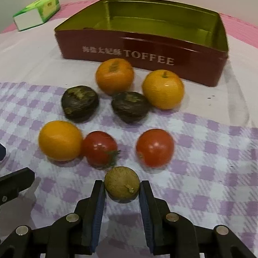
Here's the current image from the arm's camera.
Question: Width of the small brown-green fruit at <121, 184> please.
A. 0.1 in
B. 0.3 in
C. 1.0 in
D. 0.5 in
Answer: C. 1.0 in

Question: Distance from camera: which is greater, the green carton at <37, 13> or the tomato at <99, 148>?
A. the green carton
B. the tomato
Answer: A. the green carton

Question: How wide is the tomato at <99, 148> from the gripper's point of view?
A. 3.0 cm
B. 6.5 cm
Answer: A. 3.0 cm

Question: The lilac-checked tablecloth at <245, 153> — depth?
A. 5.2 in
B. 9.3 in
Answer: A. 5.2 in

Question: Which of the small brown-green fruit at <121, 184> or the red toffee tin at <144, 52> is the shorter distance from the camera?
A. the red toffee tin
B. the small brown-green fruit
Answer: B. the small brown-green fruit

